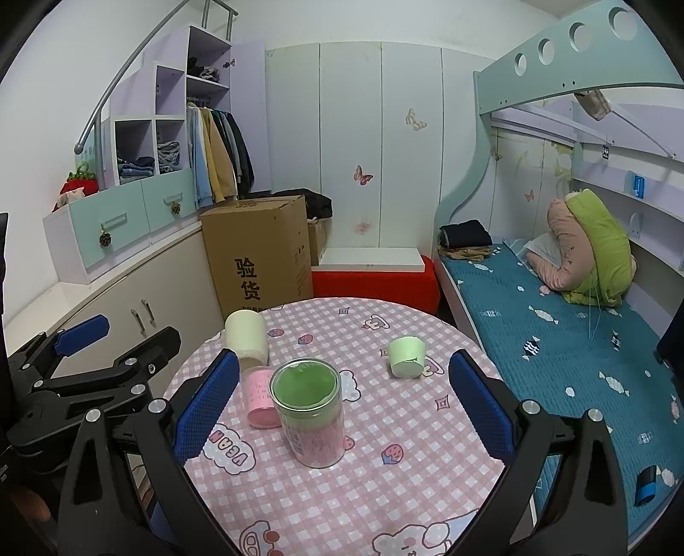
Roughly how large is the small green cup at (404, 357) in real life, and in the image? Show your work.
Physical size ≈ 5.5 cm
Edge pixels: (388, 357), (425, 357)
Apparent size = 425 − 388 = 37 px
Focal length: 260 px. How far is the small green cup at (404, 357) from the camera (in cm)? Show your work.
Distance = focal length × physical size ÷ apparent size = 260 × 5.5 ÷ 37 = 38.6 cm
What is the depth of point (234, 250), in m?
1.140
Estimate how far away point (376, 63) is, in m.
1.256
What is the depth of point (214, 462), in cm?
25.0
